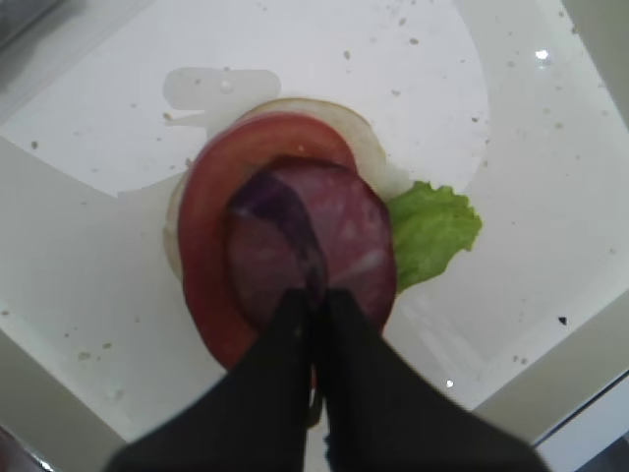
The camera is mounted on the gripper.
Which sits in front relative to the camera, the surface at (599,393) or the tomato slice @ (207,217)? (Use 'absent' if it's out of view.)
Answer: The tomato slice @ (207,217)
